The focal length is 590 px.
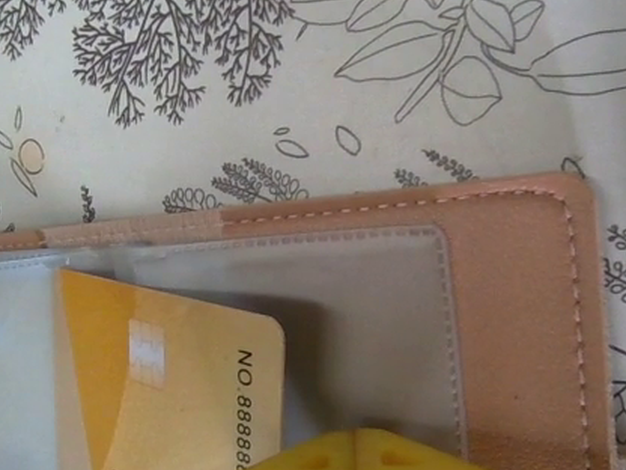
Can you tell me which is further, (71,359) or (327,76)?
(71,359)

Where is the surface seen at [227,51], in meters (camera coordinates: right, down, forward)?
(-0.015, -0.032, 0.103)

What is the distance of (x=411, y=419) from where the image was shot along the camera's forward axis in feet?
0.290

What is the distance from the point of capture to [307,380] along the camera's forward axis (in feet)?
0.308

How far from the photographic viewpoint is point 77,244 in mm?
119

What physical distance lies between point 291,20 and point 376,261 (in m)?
0.042

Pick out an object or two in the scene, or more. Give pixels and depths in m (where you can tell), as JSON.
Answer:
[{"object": "gold credit card", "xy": [170, 372], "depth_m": 0.103}, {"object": "clear sleeve", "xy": [373, 312]}]

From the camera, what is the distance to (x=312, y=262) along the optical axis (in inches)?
3.66

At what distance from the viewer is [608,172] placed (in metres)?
0.078

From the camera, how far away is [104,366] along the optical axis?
0.113 metres

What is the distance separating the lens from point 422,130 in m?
0.089

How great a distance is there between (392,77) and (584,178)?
0.032 meters

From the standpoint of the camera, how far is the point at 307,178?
99mm

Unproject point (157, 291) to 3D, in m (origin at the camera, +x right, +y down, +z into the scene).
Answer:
(-0.027, 0.010, 0.104)

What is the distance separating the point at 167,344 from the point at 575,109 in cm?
7.6

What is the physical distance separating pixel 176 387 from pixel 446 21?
0.074 metres

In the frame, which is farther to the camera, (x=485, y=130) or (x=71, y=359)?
(x=71, y=359)
